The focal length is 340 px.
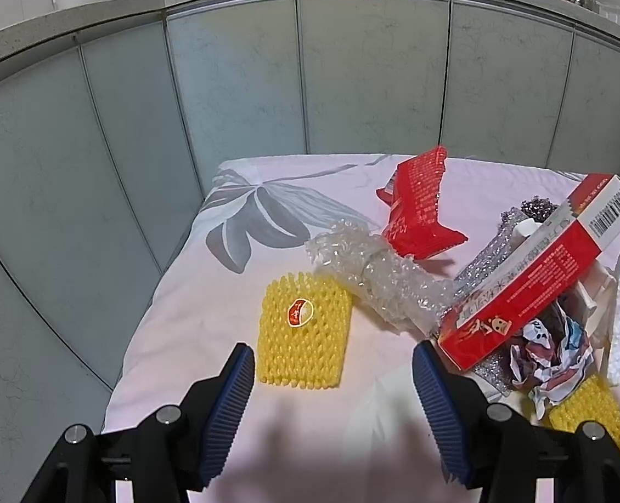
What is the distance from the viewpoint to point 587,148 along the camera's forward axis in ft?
2.73

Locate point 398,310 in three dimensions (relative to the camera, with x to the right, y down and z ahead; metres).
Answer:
(0.056, 0.037, 0.206)

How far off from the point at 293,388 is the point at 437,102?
0.91 m

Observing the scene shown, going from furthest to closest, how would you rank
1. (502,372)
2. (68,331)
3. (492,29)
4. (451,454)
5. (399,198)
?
(492,29) → (68,331) → (399,198) → (502,372) → (451,454)

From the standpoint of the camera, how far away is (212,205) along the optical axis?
338 millimetres

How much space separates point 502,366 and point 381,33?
0.86m

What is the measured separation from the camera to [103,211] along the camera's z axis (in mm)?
628

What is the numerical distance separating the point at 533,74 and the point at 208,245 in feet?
3.27

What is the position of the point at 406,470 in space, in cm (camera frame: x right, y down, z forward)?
(5.1, 11.9, 15.1)

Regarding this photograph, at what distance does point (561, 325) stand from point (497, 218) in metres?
0.17

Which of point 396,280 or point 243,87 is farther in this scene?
point 243,87

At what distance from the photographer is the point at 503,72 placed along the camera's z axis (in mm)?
745

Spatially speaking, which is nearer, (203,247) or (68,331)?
(203,247)

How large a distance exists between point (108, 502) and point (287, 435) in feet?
0.43

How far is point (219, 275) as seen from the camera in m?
0.26

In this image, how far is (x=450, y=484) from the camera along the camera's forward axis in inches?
5.50

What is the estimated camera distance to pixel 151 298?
0.82 meters

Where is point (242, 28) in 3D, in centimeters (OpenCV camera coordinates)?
(-19.4, -60.3, 76.0)

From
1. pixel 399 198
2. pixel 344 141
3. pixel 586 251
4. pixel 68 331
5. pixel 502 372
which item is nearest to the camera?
pixel 586 251

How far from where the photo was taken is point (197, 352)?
21.5cm

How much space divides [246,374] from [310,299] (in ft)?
0.37

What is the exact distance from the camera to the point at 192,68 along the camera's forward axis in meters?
0.84

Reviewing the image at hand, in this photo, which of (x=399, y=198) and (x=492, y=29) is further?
(x=492, y=29)
